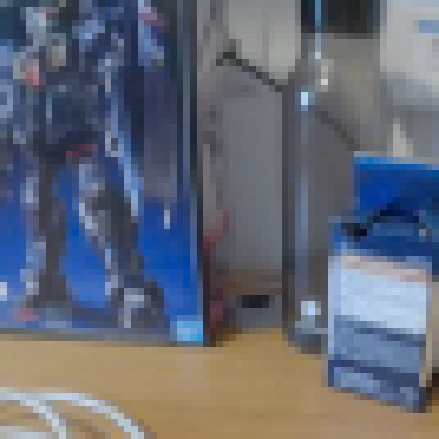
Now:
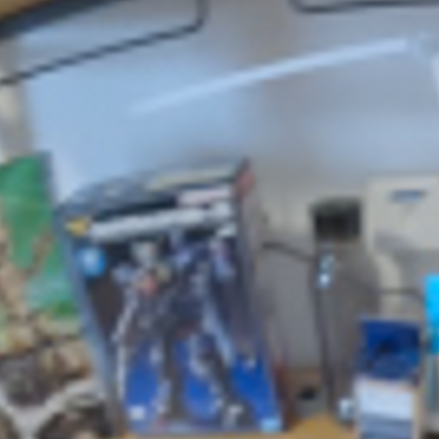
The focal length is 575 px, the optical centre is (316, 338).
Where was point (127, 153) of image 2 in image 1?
out of view
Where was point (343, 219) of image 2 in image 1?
out of view
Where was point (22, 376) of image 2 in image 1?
out of view
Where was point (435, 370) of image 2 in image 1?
out of view
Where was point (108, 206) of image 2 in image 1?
out of view
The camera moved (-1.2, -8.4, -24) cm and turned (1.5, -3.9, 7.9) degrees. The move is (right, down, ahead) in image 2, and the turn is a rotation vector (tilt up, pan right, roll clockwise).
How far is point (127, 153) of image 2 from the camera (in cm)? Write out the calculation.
In image 1: out of view, so can't triangulate
Depth by eye ≈ 68.3 cm
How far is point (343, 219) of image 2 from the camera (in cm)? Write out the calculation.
In image 1: out of view, so can't triangulate
Depth by eye ≈ 55.5 cm
